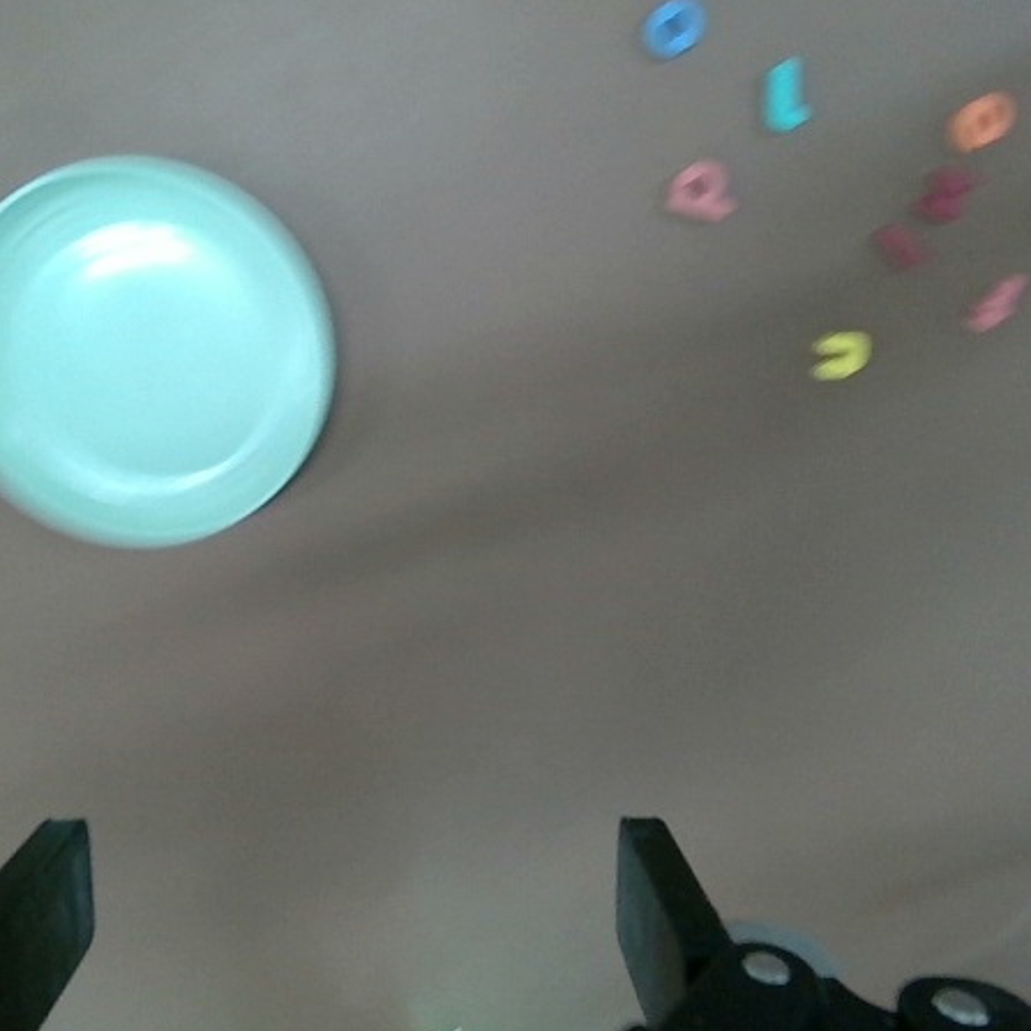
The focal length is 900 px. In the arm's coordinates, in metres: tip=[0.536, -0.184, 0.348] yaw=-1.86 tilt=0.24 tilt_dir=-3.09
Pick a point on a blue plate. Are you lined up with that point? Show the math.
Blue plate: at (137, 337)
Where the gripper would land: (341, 412)
Error right in the image: about -0.108 m
Error up in the image: about 0.046 m
Image right, in the arm's axes = (cos(yaw), sin(yaw)) = (cos(-1.86), sin(-1.86)) = (-0.285, -0.958)
Image up, in the arm's axes = (-sin(yaw), cos(yaw)) = (0.958, -0.285)
Move = error right * image right + error up * image up = -0.108 * (-0.285, -0.958) + 0.046 * (0.958, -0.285) = (0.075, 0.090) m
Goal = tip + move = (0.536, -0.184) + (0.075, 0.090) = (0.611, -0.094) m
Length of the move = sqrt(0.075^2 + 0.090^2) = 0.117 m
Lined up (within 0.02 m)? 0.117 >= 0.02, so no
